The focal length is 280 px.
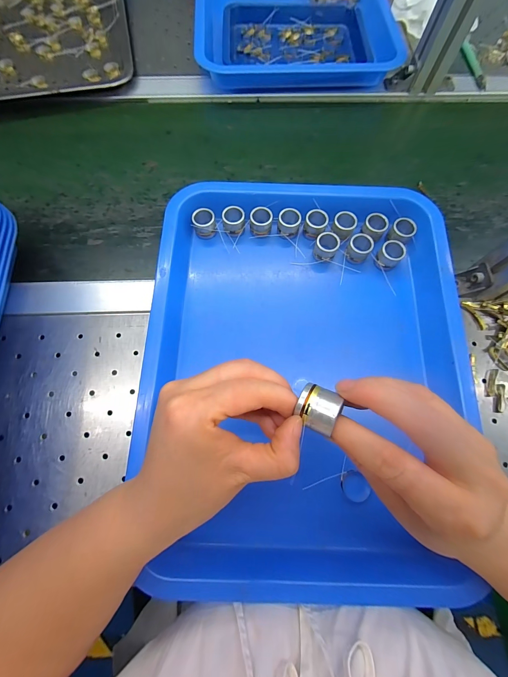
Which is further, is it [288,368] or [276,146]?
[276,146]

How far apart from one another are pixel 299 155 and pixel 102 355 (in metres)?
0.357

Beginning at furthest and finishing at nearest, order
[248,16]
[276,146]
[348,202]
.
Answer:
1. [248,16]
2. [276,146]
3. [348,202]

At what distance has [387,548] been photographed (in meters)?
0.243

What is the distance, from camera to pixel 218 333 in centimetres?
29.8

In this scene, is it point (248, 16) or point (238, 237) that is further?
point (248, 16)

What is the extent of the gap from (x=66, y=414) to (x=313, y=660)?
0.273 metres

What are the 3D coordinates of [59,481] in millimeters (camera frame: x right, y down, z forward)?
(-177, 130, 259)

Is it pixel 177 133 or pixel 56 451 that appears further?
pixel 177 133

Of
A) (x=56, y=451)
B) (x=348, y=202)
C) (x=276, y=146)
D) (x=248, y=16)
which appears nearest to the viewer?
(x=56, y=451)

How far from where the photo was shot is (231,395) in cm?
14.7

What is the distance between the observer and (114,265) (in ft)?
1.084

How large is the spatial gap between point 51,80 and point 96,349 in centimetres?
42.3

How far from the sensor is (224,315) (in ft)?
1.000

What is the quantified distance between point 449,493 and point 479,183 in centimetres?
42.8

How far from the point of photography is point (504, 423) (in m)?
0.283

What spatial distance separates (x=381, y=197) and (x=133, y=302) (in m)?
0.301

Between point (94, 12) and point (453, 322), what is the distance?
27.91 inches

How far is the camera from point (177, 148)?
1.266 ft

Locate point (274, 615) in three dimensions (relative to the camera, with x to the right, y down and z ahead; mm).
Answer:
(15, 201, 207)

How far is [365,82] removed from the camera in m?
0.420

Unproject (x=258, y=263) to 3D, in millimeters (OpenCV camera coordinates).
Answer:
(5, -85, 325)

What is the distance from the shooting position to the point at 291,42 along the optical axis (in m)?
0.443
